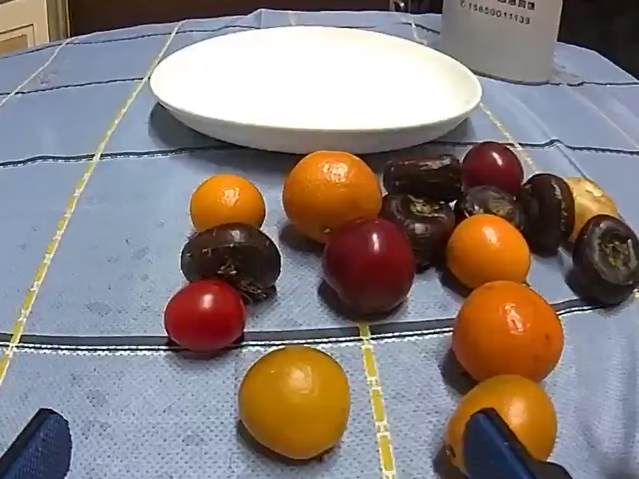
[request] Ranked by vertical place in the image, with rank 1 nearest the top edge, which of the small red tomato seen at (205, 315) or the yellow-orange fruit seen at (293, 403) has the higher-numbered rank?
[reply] the yellow-orange fruit
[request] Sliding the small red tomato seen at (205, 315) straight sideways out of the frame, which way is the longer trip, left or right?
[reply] right
